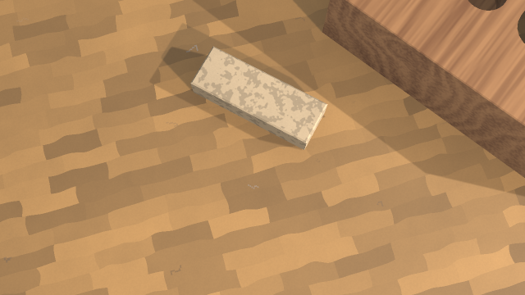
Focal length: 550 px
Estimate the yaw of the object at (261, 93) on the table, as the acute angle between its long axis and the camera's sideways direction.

29°.

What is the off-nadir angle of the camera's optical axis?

14°.

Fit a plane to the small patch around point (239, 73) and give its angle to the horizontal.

0°.

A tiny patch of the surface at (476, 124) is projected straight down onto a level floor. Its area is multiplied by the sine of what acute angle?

0°.

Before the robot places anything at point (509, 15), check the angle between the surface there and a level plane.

0°.

